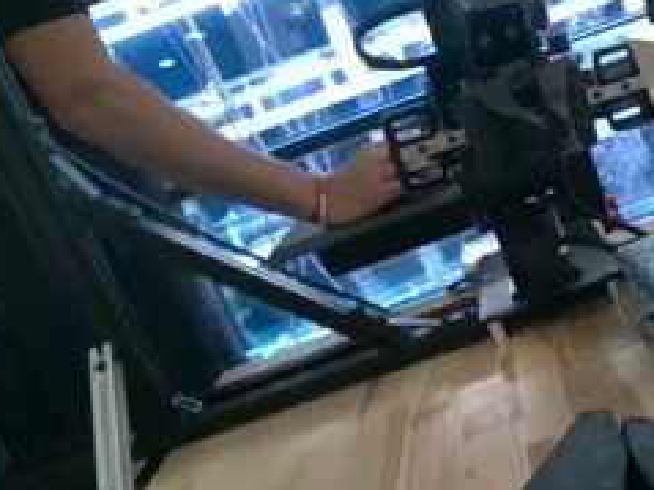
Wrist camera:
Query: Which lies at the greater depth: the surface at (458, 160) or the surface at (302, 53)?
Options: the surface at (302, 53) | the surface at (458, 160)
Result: the surface at (302, 53)
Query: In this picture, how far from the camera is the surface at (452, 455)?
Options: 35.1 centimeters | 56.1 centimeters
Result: 56.1 centimeters
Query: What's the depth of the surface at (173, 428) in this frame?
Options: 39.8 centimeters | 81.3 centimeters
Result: 81.3 centimeters
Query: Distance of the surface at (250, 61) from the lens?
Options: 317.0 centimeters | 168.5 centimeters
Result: 317.0 centimeters
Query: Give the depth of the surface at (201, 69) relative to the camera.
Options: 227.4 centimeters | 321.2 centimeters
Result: 321.2 centimeters
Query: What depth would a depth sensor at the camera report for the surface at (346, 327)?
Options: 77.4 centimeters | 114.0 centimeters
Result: 77.4 centimeters
